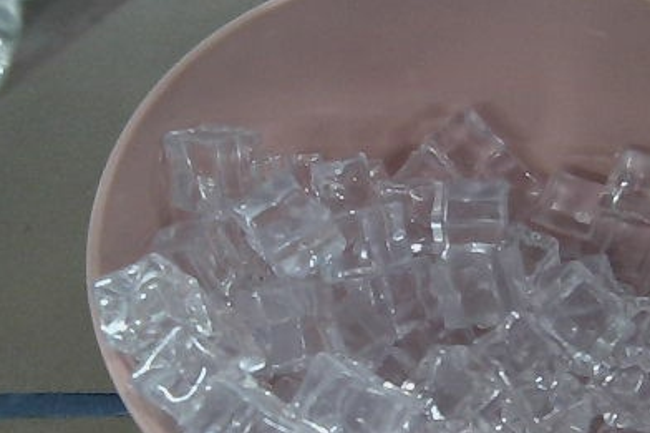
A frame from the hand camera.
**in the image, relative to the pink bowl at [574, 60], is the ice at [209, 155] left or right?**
left

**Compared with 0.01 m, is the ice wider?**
yep

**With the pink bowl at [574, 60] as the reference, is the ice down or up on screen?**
down

